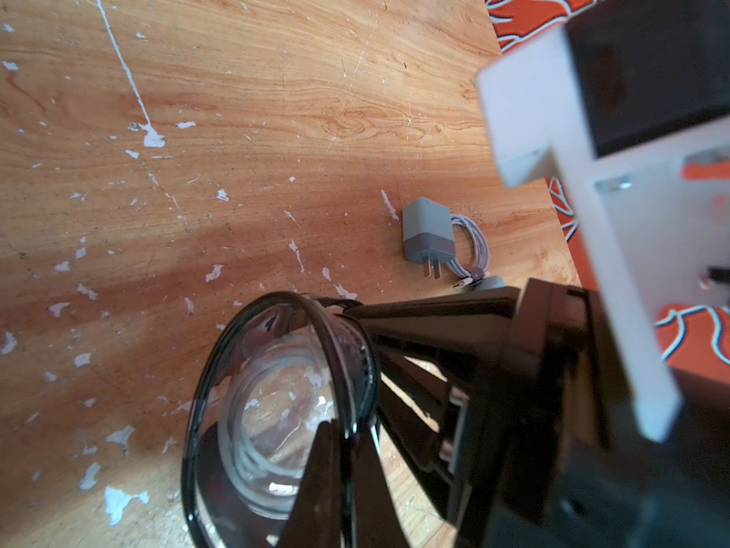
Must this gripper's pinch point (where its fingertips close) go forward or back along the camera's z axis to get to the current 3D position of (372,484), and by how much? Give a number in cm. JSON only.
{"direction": "back", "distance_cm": 2.5}

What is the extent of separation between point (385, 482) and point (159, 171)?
17.5 centimetres

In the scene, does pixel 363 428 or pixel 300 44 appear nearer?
pixel 363 428

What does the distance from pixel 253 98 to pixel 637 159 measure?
212mm

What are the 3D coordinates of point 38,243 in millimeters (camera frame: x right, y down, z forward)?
(-140, -12, 125)

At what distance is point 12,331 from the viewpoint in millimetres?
115

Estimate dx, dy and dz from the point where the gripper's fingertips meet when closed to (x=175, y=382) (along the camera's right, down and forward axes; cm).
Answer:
(-8.7, 0.1, 4.9)

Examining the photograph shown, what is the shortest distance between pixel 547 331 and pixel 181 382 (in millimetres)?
158

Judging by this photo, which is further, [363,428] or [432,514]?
[432,514]

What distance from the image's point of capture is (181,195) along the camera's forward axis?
0.164 m

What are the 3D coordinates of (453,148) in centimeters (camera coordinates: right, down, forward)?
(10.1, -13.6, 35.5)

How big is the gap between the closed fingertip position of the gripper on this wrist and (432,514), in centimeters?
17.8

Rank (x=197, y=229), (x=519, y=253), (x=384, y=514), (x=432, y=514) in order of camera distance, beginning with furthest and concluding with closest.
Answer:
(x=519, y=253)
(x=432, y=514)
(x=197, y=229)
(x=384, y=514)

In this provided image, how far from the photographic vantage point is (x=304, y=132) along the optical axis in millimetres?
227

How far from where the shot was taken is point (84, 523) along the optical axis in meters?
0.118

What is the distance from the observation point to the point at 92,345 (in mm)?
129

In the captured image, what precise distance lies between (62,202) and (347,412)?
0.155 meters

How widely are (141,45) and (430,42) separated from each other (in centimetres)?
33.2

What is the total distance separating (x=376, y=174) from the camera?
0.266 metres

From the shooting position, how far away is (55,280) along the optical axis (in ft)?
0.413

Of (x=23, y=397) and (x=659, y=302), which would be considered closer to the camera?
(x=659, y=302)

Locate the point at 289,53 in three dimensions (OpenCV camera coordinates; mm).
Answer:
(-60, -162, 233)

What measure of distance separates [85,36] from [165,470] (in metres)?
0.207

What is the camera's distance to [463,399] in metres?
0.097

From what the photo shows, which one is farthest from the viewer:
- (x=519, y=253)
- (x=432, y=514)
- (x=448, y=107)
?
(x=519, y=253)

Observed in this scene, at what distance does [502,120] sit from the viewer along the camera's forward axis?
0.083 metres

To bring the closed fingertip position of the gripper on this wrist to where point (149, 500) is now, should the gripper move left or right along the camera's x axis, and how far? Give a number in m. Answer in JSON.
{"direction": "left", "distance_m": 0.089}
